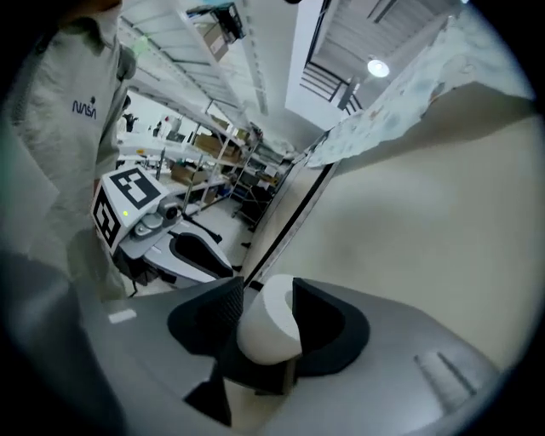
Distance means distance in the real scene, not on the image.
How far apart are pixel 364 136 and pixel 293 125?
9.013 ft

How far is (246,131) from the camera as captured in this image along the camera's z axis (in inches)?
89.20

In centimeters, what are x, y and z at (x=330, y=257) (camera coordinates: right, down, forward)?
(11.7, 8.3, 23.0)

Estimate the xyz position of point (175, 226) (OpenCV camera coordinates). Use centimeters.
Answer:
(-13.7, 1.7, 16.2)

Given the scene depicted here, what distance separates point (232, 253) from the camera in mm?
1757

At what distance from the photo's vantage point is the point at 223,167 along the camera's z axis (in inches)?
99.76

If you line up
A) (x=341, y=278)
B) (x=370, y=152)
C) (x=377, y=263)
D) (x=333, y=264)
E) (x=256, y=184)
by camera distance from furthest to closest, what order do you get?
(x=256, y=184) > (x=370, y=152) > (x=333, y=264) > (x=341, y=278) > (x=377, y=263)

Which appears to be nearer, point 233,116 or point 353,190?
point 353,190

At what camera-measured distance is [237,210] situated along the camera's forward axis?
2.697 metres

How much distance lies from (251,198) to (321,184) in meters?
1.965

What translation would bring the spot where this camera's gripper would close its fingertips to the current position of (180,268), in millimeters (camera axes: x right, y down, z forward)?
(-92, 6, 13)

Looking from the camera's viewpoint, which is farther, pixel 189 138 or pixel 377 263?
pixel 189 138

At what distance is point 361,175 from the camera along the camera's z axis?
286 millimetres

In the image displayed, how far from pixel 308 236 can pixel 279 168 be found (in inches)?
115.52

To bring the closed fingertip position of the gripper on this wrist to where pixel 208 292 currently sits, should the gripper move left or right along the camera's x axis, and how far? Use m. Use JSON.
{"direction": "left", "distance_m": 0.029}

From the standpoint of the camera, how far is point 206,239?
0.609 ft

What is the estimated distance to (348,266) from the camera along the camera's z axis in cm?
16.8

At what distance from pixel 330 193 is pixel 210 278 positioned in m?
0.487

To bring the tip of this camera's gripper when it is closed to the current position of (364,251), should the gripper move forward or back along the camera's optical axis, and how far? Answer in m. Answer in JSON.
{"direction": "forward", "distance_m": 0.046}

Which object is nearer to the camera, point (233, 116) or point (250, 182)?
point (233, 116)

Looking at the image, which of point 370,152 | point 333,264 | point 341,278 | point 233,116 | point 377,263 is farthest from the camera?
point 233,116

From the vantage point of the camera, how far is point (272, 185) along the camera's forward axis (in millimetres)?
3236

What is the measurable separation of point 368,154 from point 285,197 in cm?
105.5

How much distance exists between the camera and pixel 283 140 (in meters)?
2.828

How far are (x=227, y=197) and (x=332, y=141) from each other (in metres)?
3.191

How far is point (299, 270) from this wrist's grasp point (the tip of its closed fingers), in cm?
26.6

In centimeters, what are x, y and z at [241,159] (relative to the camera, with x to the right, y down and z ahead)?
(-66.5, -125.9, 276.4)
